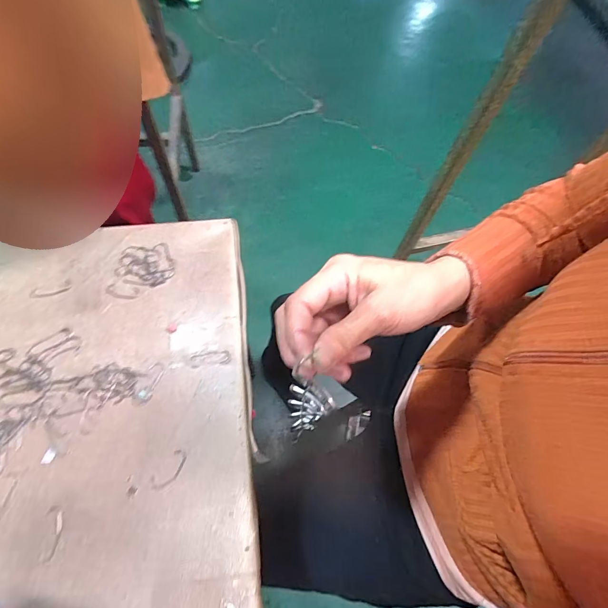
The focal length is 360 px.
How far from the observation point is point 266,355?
1136mm

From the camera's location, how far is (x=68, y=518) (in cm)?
32.3

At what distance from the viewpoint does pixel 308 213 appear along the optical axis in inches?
59.69

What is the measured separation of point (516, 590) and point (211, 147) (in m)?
1.66

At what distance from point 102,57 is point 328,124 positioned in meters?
1.52

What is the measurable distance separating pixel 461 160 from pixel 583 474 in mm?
676

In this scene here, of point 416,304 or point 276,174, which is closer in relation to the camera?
point 416,304

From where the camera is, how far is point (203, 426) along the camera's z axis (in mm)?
356

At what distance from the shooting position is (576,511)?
0.17 meters

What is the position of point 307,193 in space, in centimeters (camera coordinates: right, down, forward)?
(1.3, -47.8, 158.3)

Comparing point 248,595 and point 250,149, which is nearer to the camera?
point 248,595

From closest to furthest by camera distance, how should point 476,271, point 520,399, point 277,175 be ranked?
point 520,399
point 476,271
point 277,175

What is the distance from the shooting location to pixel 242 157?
1.60 meters

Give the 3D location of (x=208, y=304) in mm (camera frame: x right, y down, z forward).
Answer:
(-108, 1, 409)

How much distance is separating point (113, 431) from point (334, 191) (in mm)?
1474

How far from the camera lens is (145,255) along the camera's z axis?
43.0 cm

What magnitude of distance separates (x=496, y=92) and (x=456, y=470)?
0.59 meters

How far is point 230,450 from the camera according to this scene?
349mm

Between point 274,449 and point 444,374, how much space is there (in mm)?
831

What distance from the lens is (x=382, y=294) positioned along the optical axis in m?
0.22

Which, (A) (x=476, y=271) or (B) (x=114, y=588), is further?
(B) (x=114, y=588)

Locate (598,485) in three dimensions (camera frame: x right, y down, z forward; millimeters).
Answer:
(135, 83, 168)

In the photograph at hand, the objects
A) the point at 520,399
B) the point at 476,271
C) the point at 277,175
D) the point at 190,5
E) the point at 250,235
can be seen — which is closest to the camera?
the point at 520,399
